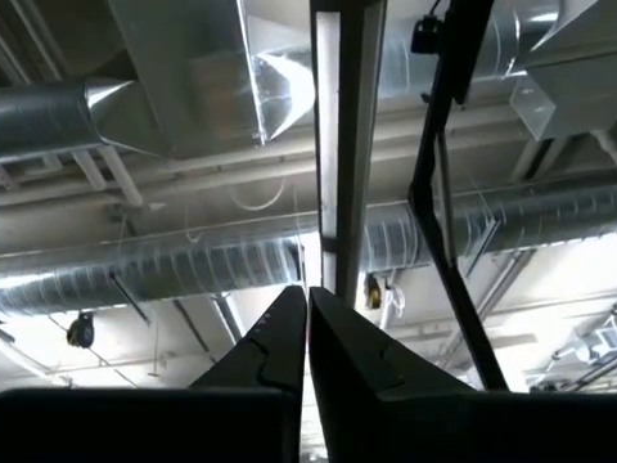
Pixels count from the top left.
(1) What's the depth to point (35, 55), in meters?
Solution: approximately 1.554 meters
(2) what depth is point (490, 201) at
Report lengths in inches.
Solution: approximately 95.7 inches
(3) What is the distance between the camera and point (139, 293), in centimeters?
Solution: approximately 231.4 centimeters
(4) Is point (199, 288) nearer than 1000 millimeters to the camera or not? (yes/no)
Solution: no
